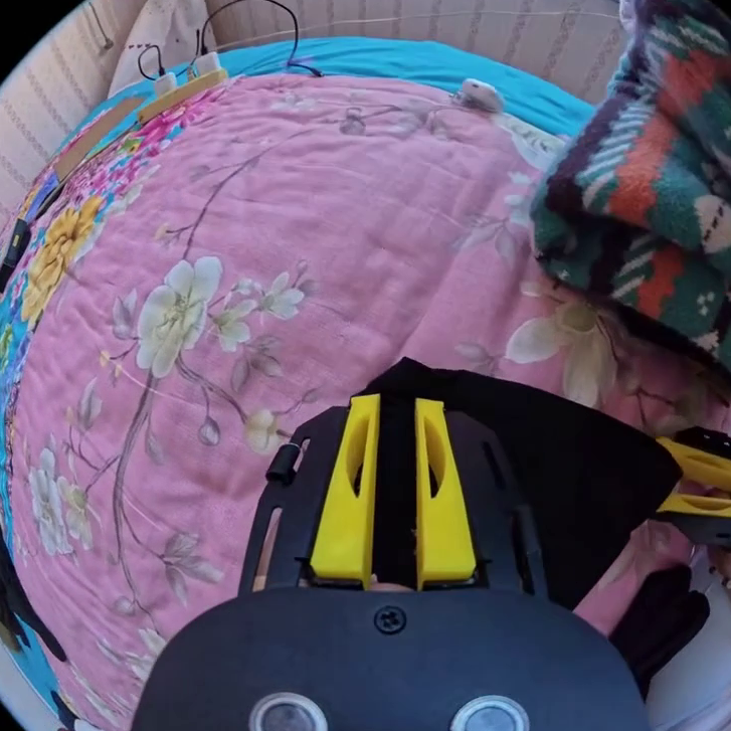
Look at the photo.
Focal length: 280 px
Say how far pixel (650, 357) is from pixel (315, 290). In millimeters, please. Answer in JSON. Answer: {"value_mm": 268}
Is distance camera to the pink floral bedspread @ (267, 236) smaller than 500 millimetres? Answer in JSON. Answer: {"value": true}
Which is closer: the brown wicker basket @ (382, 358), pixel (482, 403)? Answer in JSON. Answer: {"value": null}
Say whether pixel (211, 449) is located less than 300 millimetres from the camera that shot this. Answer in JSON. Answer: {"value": true}
